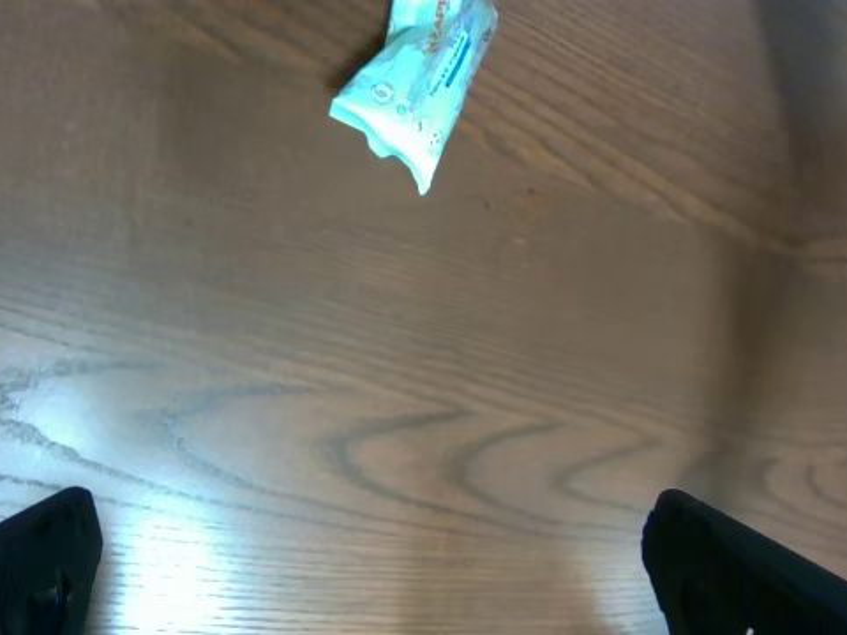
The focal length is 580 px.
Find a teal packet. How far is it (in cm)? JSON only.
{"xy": [397, 103], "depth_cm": 33.4}
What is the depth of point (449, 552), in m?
0.43
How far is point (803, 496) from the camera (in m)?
0.57
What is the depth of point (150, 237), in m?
0.33
